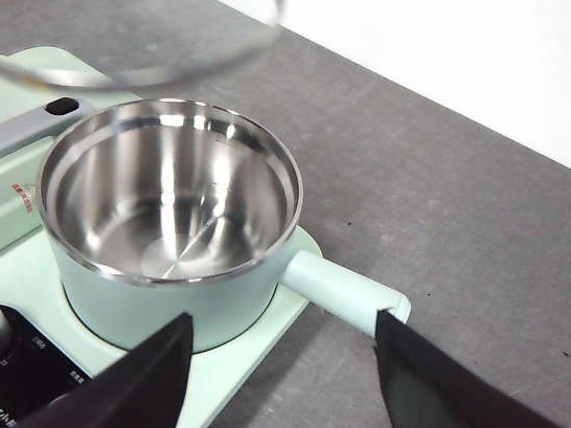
Input: Operator question: is the pot at column 168, row 199 on the right of the gripper?
Output: no
Input: By how much should the gripper move forward to bring its tips level with the pot at column 168, row 199? No need to be exact. Write numbers in words.
Output: twenty-four centimetres
